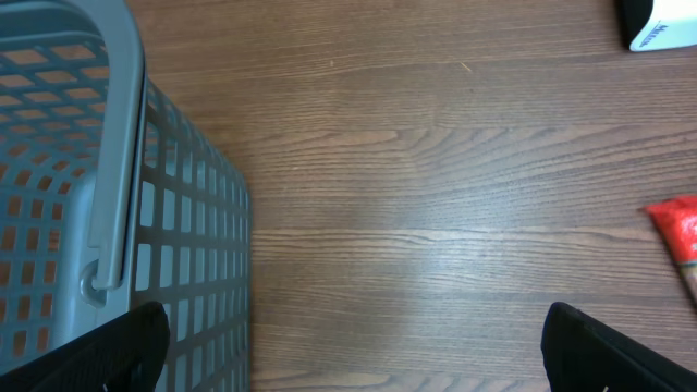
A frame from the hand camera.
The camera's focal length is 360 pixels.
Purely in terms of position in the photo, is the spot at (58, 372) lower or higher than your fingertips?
In the photo, the spot at (58, 372) appears lower than the fingertips.
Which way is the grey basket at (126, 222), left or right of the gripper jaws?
I'd say left.
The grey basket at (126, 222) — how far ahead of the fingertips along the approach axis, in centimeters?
About 6.8 centimeters along the axis.
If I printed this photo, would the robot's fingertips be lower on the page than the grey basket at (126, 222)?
Yes.
